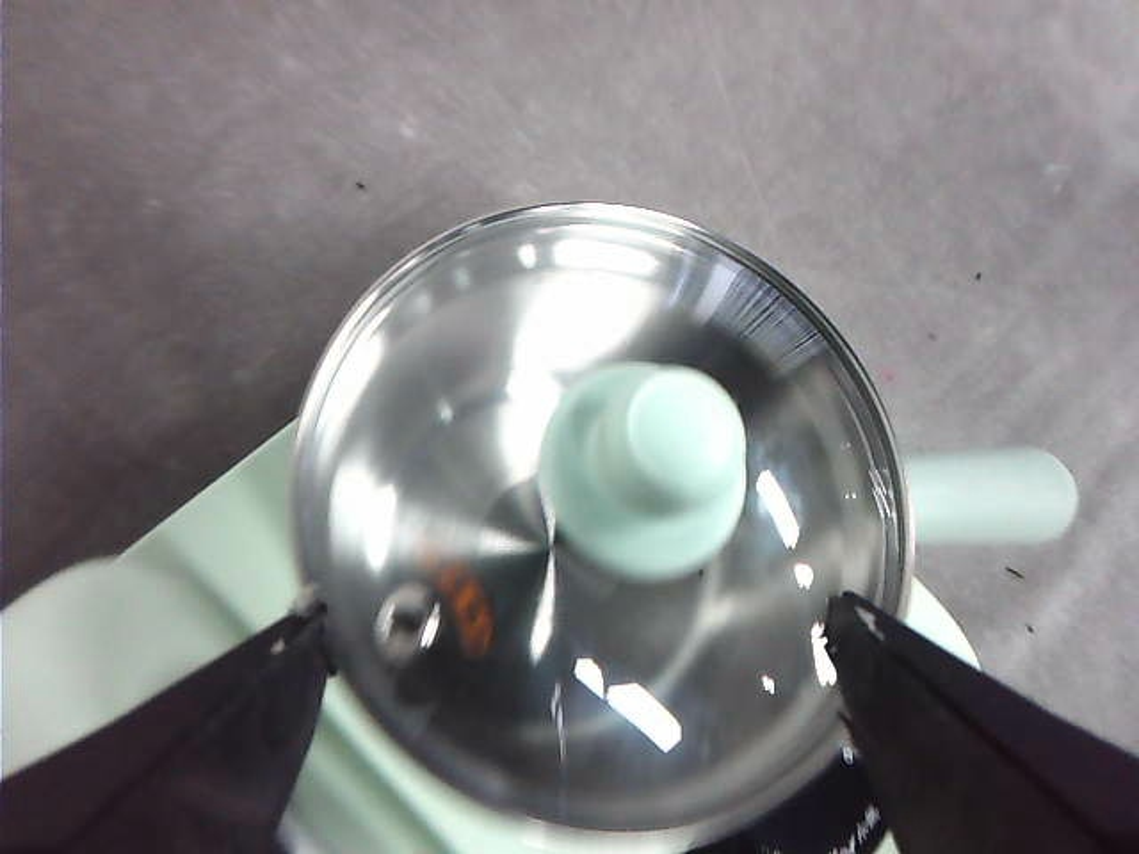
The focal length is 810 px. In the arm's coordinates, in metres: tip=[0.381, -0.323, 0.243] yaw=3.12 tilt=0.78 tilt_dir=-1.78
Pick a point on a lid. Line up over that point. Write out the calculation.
Lid: at (508, 659)
Where the gripper would land: (530, 678)
Offset right in the picture ~ -0.006 m
Offset up in the picture ~ 0.005 m
Picture right, in the arm's axes = (cos(yaw), sin(yaw)) = (cos(3.12), sin(3.12)) = (-1.000, 0.022)
Picture up, in the arm's axes = (-sin(yaw), cos(yaw)) = (-0.022, -1.000)
Move = offset right * picture right + offset up * picture up = -0.006 * (-1.000, 0.022) + 0.005 * (-0.022, -1.000) = (0.006, -0.005) m
New position = tip + move = (0.381, -0.323) + (0.006, -0.005) = (0.387, -0.328) m
Length of the move = sqrt(0.006**2 + (-0.005)**2) = 0.008 m
Lined up already (within 0.02 m)? 0.008 < 0.02, so yes
